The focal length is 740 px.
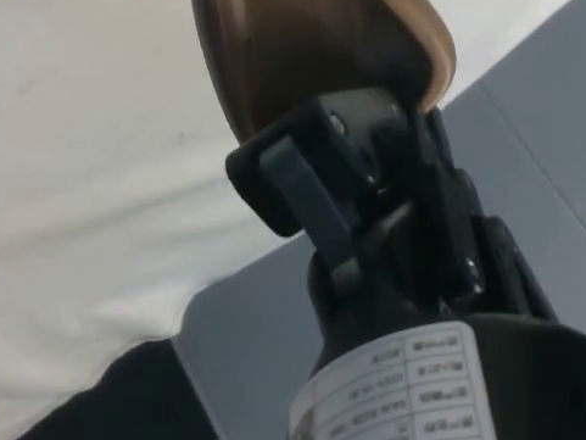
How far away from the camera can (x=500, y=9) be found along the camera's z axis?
54.7 centimetres

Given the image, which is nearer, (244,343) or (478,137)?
(478,137)

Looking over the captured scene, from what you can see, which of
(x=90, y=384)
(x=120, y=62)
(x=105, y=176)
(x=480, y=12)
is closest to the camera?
(x=120, y=62)

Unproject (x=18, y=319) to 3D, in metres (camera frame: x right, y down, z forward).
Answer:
(-0.212, 0.077, 0.579)

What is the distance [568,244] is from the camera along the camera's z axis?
1.12 meters

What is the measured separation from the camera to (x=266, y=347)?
136.8 centimetres

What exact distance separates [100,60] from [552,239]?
911mm

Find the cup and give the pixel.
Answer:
(299, 24)

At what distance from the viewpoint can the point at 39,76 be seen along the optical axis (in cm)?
35.0

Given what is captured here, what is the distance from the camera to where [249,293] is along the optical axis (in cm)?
138.4

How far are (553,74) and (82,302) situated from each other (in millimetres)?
820

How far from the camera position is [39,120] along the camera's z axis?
1.242ft

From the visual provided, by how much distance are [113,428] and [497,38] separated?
97.5 centimetres

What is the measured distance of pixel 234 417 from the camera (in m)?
1.40

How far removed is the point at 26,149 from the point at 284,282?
0.97 m

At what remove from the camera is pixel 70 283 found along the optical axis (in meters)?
0.57

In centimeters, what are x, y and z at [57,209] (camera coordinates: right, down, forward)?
(-14.6, -0.7, 46.5)

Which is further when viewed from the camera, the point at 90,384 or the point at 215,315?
the point at 215,315
